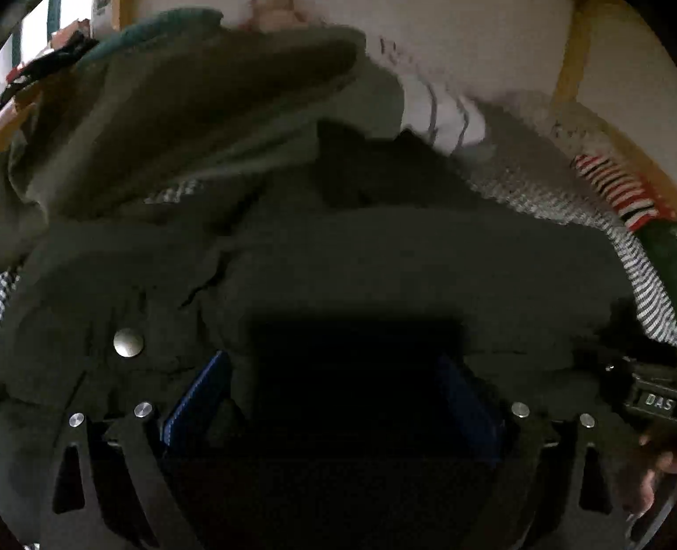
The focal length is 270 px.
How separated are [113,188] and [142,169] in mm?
32

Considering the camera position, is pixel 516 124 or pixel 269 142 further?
pixel 516 124

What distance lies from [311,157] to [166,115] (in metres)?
0.148

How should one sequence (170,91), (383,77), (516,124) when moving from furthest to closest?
(516,124) → (383,77) → (170,91)

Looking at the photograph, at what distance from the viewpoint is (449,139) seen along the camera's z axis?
0.308 metres

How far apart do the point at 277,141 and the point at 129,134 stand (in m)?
0.145

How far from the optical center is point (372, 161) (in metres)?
0.227

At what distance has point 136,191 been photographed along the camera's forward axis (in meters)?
0.177

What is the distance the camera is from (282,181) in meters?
0.205

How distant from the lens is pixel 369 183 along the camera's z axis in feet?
0.698

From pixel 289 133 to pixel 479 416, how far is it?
0.826 ft

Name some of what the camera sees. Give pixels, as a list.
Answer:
- metal snap button (128, 342)
- large dark green garment (380, 263)

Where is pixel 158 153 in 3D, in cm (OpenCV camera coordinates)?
(-15.7, -10.8, 18.3)

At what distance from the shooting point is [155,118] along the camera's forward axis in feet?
0.575

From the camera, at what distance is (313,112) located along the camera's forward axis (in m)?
0.238

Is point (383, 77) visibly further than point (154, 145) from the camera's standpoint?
Yes

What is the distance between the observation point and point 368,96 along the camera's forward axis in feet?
0.908

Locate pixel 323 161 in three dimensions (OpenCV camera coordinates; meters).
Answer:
(-0.012, -0.097, 0.219)
